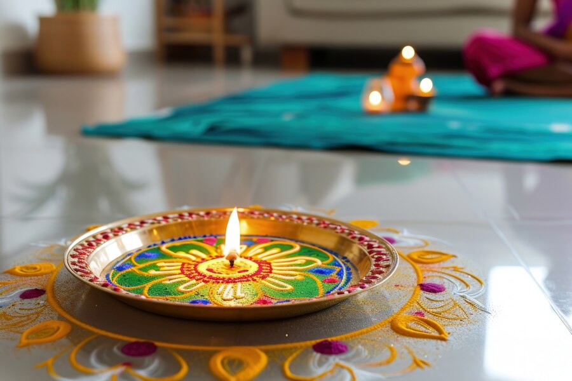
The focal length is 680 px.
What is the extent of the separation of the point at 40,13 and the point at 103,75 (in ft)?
1.48

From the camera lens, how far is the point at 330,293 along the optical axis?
0.64m

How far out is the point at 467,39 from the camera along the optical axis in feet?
12.1

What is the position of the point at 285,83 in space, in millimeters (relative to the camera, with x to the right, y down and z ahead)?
(-1, -454, 2889)

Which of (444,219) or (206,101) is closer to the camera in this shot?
(444,219)

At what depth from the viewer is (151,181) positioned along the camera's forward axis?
126cm

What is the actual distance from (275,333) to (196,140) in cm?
114

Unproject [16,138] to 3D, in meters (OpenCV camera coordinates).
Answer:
(-0.68, -0.13, 1.72)

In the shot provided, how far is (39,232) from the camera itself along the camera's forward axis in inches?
36.8

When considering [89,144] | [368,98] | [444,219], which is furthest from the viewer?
[368,98]

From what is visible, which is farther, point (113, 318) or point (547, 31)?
point (547, 31)

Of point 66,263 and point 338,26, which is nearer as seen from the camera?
point 66,263

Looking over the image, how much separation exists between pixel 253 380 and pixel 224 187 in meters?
0.73

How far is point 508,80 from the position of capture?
261 centimetres

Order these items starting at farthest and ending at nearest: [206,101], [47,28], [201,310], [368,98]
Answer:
[47,28] > [206,101] > [368,98] > [201,310]

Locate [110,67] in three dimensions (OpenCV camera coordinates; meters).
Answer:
(-0.93, -0.65, 3.62)

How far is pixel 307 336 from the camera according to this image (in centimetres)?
60

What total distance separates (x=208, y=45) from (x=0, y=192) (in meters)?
4.03

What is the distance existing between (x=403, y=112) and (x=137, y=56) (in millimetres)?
2651

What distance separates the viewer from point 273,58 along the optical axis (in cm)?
478

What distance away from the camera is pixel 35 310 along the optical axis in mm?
655

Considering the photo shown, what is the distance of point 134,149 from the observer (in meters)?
1.58

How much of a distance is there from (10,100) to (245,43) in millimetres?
2189
